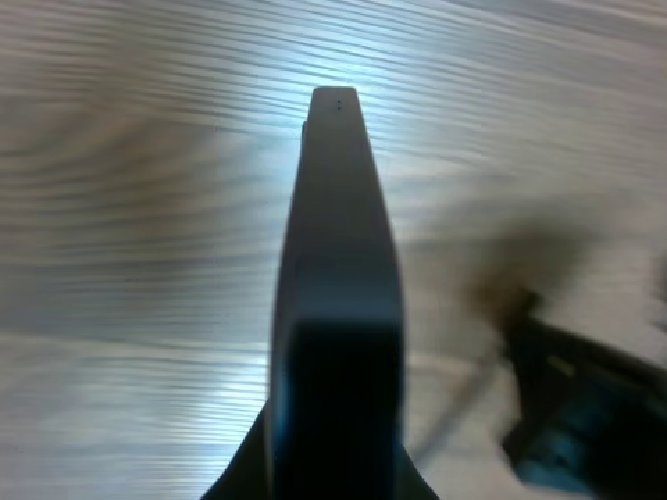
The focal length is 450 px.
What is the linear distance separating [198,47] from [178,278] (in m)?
0.121

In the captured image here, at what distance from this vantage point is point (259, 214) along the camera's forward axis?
248 mm

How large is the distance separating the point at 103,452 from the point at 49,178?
0.549ft

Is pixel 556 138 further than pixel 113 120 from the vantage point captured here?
Yes

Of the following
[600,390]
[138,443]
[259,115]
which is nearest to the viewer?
[600,390]

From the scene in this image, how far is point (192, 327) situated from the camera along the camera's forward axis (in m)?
0.257

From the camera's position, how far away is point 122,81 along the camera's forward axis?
8.40 inches

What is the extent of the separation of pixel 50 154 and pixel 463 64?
22.1 cm

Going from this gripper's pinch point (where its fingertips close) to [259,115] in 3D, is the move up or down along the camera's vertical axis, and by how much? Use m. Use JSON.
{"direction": "up", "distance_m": 0.104}

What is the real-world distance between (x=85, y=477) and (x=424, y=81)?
309 millimetres

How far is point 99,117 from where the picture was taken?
215 millimetres

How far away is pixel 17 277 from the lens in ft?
0.742

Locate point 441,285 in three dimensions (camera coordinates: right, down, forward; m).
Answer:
(0.067, 0.022, 0.287)

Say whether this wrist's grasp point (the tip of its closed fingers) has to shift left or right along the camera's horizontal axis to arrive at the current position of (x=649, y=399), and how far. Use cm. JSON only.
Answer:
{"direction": "right", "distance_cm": 14.0}

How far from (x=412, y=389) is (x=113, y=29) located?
27.1 cm

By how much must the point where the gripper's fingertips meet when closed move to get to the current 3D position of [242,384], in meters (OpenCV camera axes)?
(-0.049, 0.049, 0.180)

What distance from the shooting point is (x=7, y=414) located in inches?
9.65

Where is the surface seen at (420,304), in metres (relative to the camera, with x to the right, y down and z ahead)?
(0.054, 0.034, 0.288)

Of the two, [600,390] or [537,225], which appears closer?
[600,390]

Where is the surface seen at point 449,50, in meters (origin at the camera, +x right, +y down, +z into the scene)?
(0.062, -0.108, 0.247)

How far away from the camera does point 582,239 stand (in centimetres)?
30.2

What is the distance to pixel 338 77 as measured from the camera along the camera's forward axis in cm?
23.7

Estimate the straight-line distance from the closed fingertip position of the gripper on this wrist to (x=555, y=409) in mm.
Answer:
163

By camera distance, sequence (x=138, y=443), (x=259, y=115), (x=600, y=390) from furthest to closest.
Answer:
1. (x=138, y=443)
2. (x=259, y=115)
3. (x=600, y=390)

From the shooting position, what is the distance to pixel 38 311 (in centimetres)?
23.4

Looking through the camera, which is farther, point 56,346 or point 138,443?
point 138,443

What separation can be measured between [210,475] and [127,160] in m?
0.205
